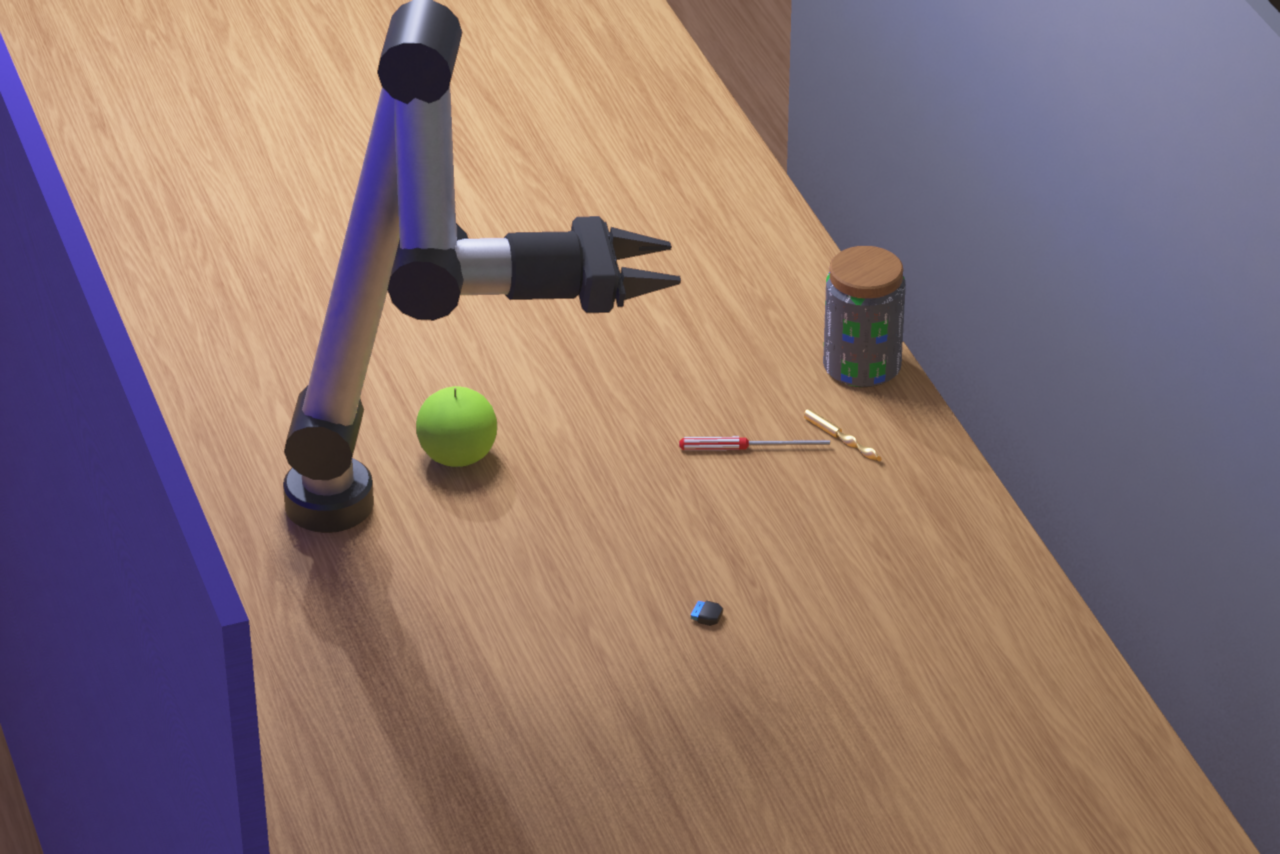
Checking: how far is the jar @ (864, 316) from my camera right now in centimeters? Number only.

370

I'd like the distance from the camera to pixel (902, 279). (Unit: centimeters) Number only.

371

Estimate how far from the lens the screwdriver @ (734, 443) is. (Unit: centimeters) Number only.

367

